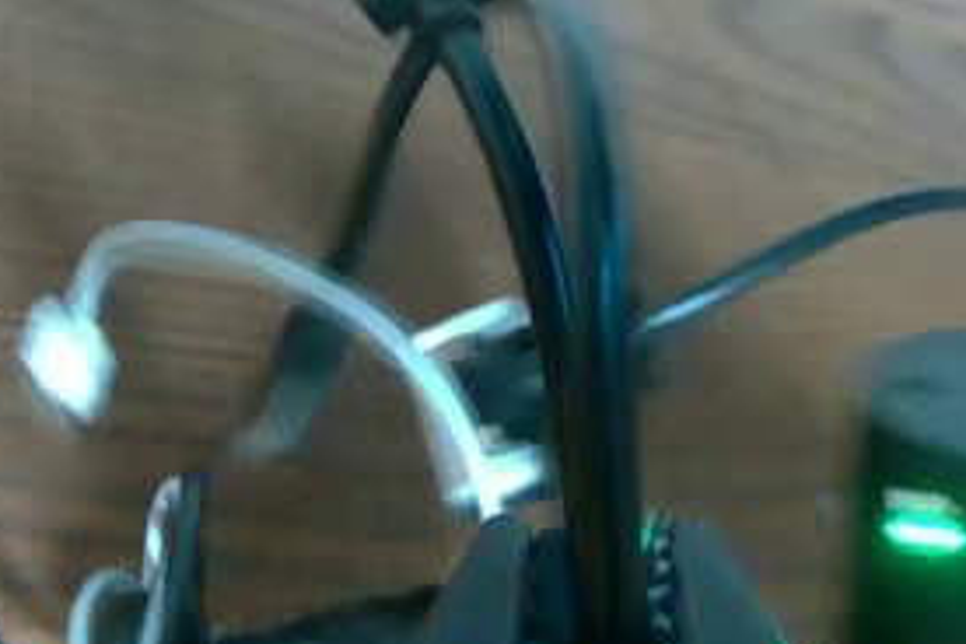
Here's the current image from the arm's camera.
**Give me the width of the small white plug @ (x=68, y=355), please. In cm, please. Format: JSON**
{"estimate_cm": 2.6}

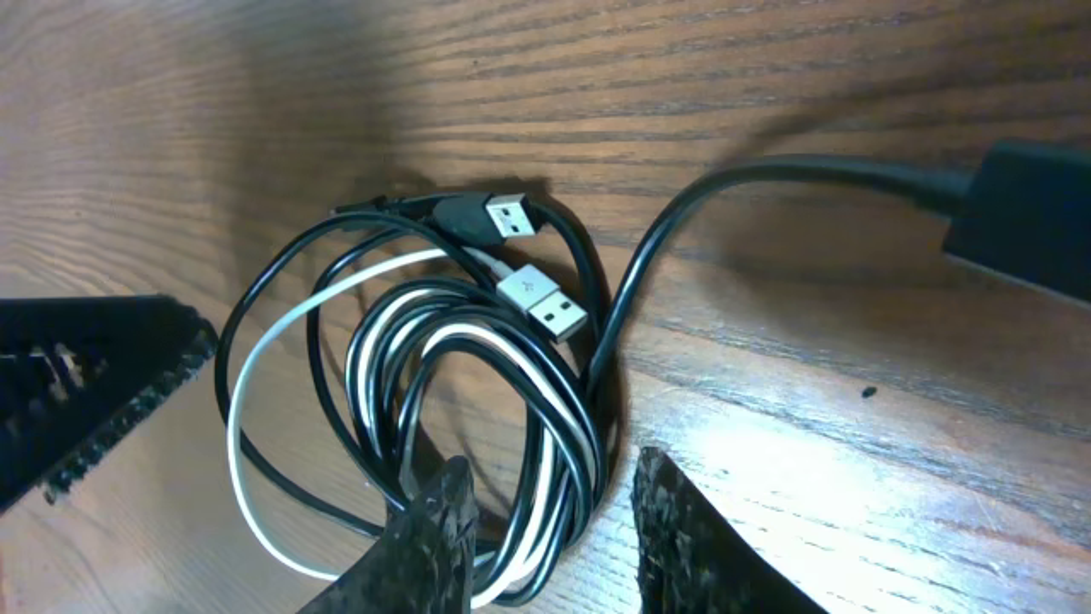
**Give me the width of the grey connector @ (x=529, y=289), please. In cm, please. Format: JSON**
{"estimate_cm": 1.2}

